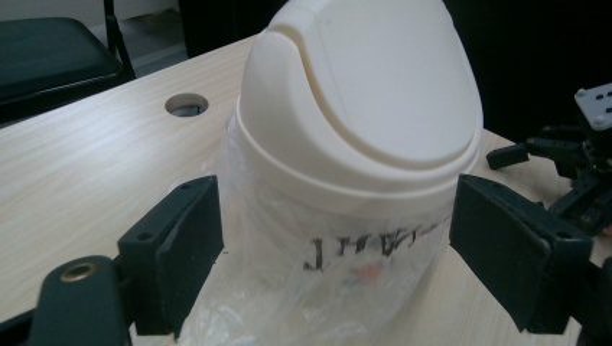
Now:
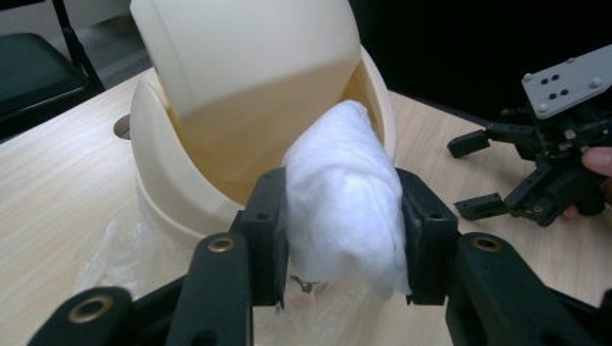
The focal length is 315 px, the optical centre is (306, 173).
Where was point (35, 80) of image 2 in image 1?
[73, 61]
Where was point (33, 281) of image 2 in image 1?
[90, 235]
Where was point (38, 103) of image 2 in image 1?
[73, 83]
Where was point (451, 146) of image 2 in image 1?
[489, 157]
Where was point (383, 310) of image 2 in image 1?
[426, 300]
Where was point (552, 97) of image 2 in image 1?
[608, 111]
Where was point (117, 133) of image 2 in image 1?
[168, 110]
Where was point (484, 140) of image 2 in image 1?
[523, 154]
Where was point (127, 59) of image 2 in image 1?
[153, 55]
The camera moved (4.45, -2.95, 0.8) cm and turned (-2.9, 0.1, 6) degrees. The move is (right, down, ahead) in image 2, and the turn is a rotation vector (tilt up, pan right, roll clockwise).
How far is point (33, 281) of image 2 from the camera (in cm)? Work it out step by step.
Same point in image 1: (90, 235)
Lens distortion: small
Without the rotation = (90, 235) rotated by (2.9, -0.1, -6) degrees = (98, 241)
Parallax in x = 98 - 33 = 65 px
Pixels from centre = 98 - 306 = -208 px
Depth = (focal length * move right - pixels from centre * move ahead) / parallax = (315 * 4.45 - (-208) * 0.8) / 65 = (1401.75 - (-166.4)) / 65 = 1568.15 / 65 = 24.1 cm
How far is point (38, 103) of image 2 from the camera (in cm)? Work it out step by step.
Same point in image 1: (73, 83)
Lens distortion: small
Without the rotation = (73, 83) rotated by (2.9, -0.1, -6) degrees = (60, 91)
Parallax in x = 60 - 38 = 22 px
Pixels from centre = 60 - 306 = -246 px
Depth = (focal length * move right - pixels from centre * move ahead) / parallax = (315 * 4.45 - (-246) * 0.8) / 22 = (1401.75 - (-196.8)) / 22 = 1598.55 / 22 = 72.7 cm
